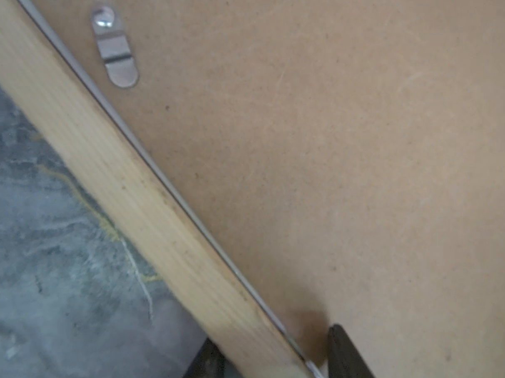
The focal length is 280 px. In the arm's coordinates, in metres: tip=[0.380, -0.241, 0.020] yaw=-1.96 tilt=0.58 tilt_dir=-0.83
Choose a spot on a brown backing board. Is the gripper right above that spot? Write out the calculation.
Brown backing board: pixel (402, 143)
Spot straight below the gripper: (272, 345)
Gap right in the picture ≈ 0.051 m
Gap up in the picture ≈ 0.066 m
Picture right, in the arm's axes = (cos(yaw), sin(yaw)) = (cos(-1.96), sin(-1.96)) = (-0.379, -0.925)
Picture up, in the arm's axes = (-sin(yaw), cos(yaw)) = (0.925, -0.379)
Move = gap right × picture right + gap up × picture up = 0.051 × (-0.379, -0.925) + 0.066 × (0.925, -0.379) = (0.042, -0.072) m
Target = tip + move = (0.380, -0.241) + (0.042, -0.072) = (0.422, -0.313) m
Distance to move = √(0.042² + (-0.072)²) = 0.083 m
Lined up (within 0.02 m)? 0.083 ≥ 0.02, so no
